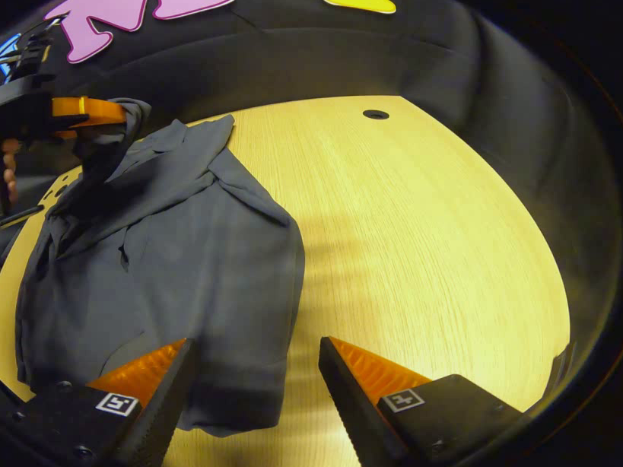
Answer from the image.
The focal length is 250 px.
| 3D distance between the light wooden table located at (432, 234) and the dark grey collared shirt located at (173, 265) | 27.7 centimetres |
| measured distance point (394, 256) to point (341, 299) | 7.0 centimetres |
| true distance point (189, 103) to point (288, 253) | 50.2 centimetres |
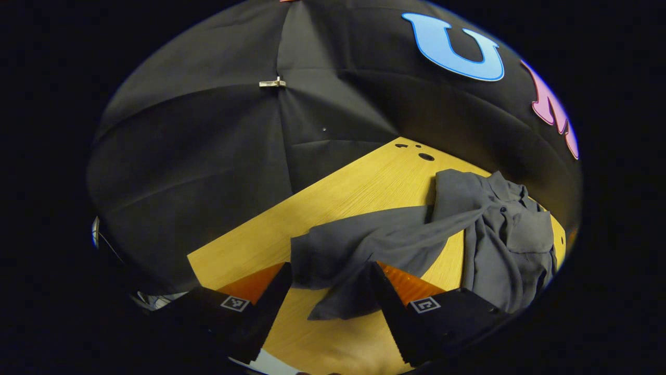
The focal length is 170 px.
| 3D distance between point (304, 101) and the sleeve located at (364, 245) | 55.5 centimetres |
| measured distance point (341, 233) to point (452, 154) | 54.9 centimetres |
| true distance point (285, 100) to point (441, 228) | 59.2 centimetres |
